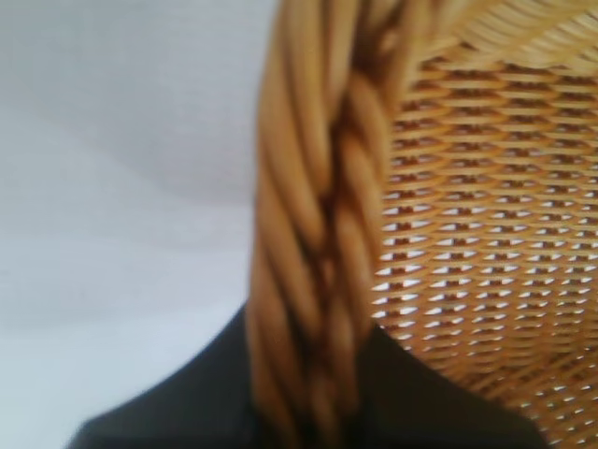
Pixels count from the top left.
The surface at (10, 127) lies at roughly 18.3 centimeters from the camera.
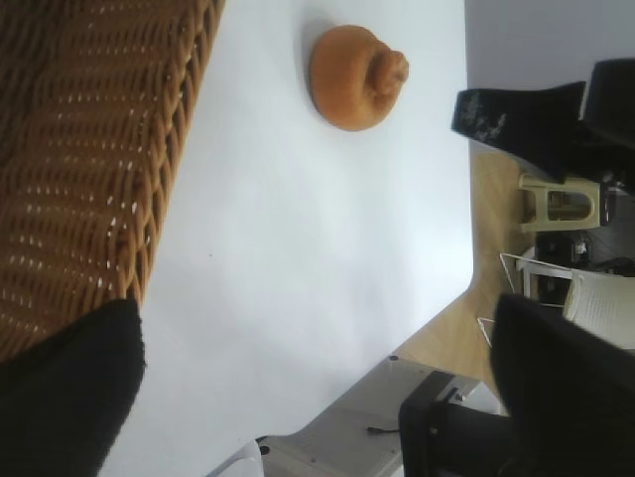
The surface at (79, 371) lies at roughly 9.5 centimeters from the camera.
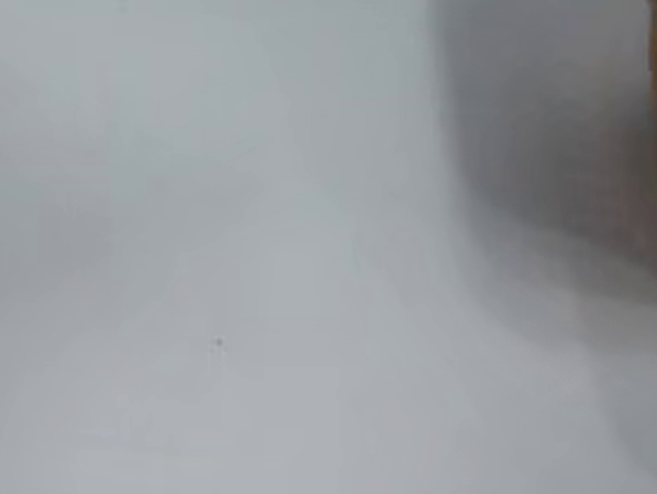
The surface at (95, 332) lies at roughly 43.0 centimeters from the camera.
